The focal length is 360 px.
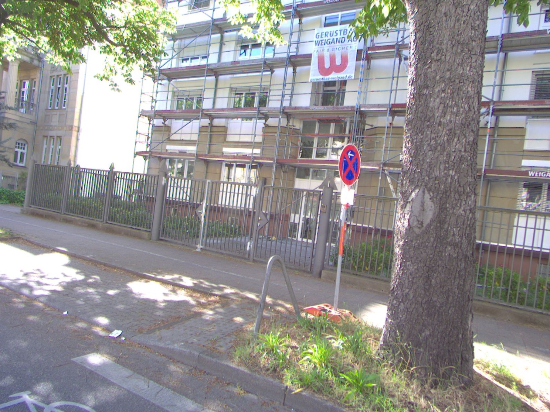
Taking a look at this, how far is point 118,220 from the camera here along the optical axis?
12.7m

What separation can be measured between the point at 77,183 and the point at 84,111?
1313 centimetres

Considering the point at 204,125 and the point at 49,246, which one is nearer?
the point at 49,246

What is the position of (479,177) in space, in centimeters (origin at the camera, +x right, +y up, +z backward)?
(171, 23, -305)

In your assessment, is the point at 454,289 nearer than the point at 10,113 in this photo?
Yes

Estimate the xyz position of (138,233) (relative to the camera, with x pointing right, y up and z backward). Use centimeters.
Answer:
(-425, -82, -1136)

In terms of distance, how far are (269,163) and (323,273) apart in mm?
7783

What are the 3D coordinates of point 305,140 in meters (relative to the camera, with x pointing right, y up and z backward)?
(1.44, 3.04, -17.54)

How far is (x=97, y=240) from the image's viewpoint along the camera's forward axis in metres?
9.95

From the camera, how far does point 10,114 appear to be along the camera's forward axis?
2453 cm

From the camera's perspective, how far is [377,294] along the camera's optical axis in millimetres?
7435

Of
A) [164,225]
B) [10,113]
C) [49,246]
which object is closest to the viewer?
[49,246]

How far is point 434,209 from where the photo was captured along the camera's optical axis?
320 cm

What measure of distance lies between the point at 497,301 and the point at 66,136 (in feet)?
83.6

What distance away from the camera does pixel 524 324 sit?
634cm

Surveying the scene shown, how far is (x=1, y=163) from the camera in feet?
79.5

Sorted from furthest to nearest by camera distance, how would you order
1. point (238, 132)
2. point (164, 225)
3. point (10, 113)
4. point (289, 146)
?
point (10, 113)
point (238, 132)
point (289, 146)
point (164, 225)

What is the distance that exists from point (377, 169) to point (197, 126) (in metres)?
9.94

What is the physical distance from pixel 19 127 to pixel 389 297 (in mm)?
27398

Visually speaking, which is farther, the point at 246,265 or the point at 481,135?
the point at 246,265

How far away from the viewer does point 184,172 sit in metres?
18.7

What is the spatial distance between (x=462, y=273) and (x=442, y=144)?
1093 mm

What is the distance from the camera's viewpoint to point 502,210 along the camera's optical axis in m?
6.82
